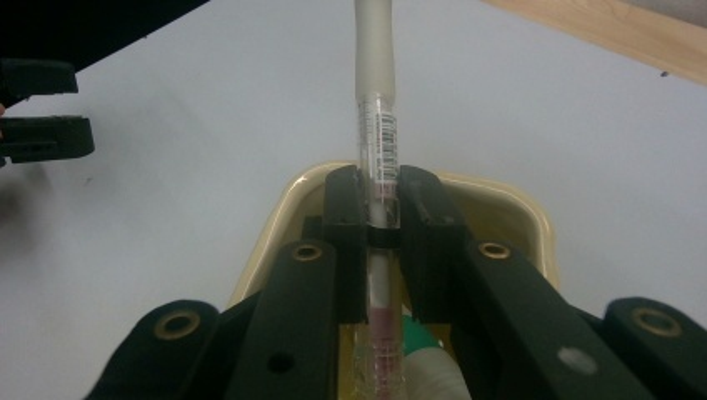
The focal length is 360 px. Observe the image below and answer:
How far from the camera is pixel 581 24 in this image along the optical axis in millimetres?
335

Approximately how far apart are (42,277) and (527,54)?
388 mm

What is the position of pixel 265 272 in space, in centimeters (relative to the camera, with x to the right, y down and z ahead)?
(-2.5, 2.1, 10.5)

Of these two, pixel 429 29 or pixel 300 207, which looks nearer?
pixel 300 207

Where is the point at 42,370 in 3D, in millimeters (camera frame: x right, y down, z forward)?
(-175, 96, 203)

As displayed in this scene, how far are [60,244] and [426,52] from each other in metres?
0.312

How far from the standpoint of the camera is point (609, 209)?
0.214m

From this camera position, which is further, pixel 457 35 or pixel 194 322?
pixel 457 35

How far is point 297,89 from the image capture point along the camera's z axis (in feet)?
0.992

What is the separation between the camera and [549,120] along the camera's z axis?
25.3 centimetres

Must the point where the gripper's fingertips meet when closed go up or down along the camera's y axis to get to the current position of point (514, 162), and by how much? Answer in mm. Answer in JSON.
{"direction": "up", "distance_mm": 34}

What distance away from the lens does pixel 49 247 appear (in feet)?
0.811

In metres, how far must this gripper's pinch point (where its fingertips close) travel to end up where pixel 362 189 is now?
0.018

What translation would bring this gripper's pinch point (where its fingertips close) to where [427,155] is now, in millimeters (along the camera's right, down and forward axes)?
(43, -39, 137)

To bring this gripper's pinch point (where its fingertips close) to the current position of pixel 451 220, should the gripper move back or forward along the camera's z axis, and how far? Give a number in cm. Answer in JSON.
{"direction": "back", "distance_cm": 3.4}

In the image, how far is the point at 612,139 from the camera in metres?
0.240

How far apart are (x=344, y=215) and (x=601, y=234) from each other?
191 mm

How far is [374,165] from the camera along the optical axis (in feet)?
0.335

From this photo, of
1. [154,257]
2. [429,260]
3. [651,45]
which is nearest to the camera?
[429,260]

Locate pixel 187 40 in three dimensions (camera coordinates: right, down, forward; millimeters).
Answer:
(-165, -161, 360)

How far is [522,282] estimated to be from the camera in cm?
6.6

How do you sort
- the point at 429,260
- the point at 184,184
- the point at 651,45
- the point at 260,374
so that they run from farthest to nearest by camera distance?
the point at 651,45, the point at 184,184, the point at 429,260, the point at 260,374

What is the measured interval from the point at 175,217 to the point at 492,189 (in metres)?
0.216

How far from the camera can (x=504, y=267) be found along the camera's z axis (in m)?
0.070

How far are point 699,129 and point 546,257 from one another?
0.234m

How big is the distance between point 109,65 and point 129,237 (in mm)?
210

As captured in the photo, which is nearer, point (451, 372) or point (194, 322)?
point (194, 322)
